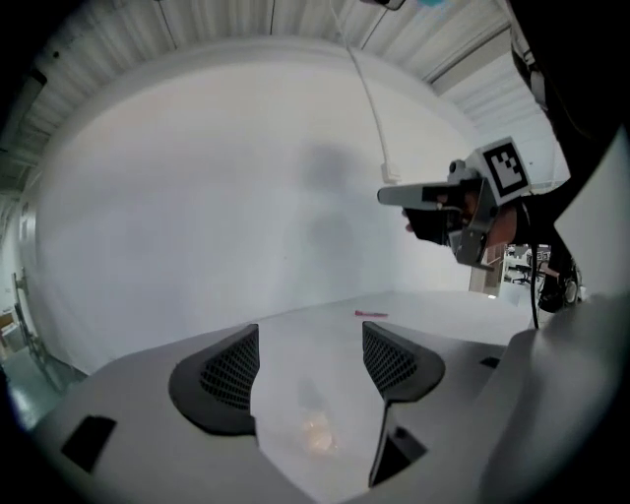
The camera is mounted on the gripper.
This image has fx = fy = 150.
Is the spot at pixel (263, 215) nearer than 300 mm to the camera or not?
no
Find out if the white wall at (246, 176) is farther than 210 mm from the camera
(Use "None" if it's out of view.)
yes
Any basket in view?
no
